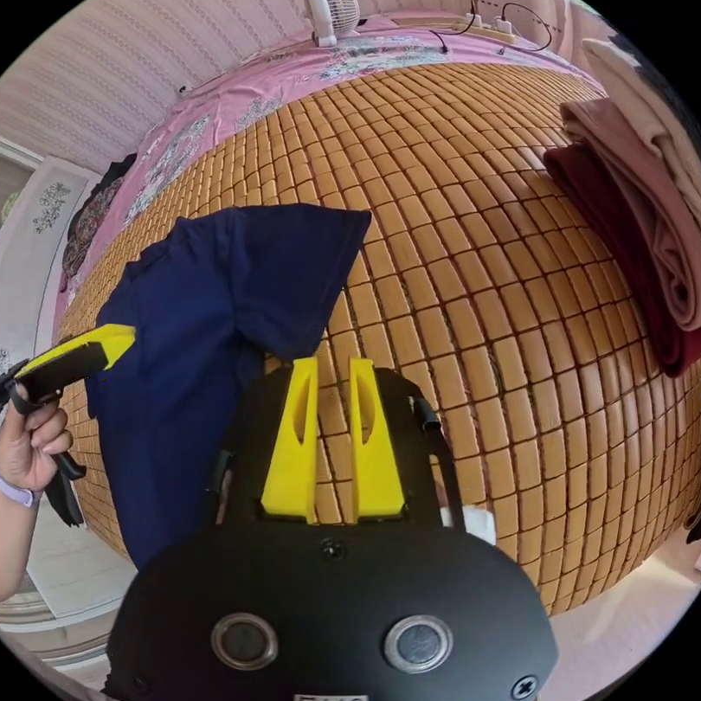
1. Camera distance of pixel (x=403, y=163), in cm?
21.2 cm
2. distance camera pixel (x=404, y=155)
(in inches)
8.4 in
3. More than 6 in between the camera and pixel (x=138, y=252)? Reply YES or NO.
YES
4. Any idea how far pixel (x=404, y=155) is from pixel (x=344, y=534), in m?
0.312 m
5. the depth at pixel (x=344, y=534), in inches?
1.8 in
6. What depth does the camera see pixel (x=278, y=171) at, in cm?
25.7 cm
